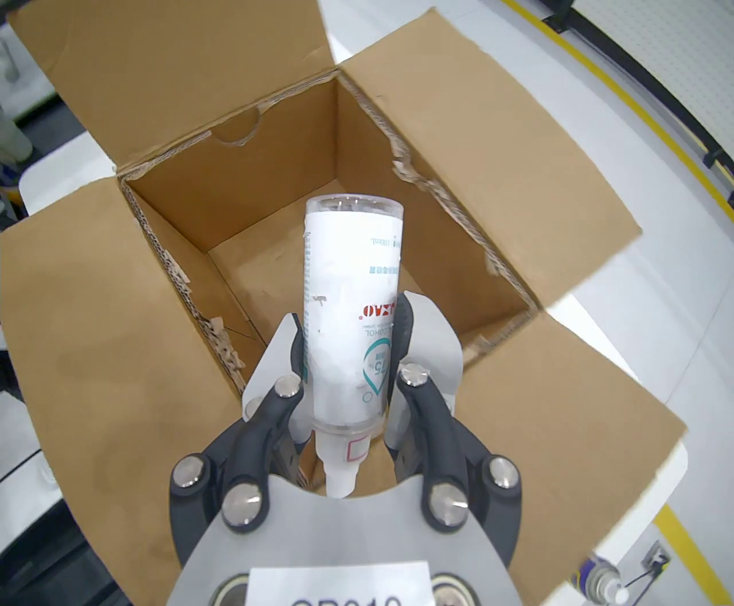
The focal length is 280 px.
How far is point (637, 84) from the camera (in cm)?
139.8
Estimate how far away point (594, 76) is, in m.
1.438
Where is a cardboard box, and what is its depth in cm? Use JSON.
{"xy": [222, 110], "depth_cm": 23.5}
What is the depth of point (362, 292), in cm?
10.3
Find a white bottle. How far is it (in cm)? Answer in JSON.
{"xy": [352, 236], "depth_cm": 9.8}
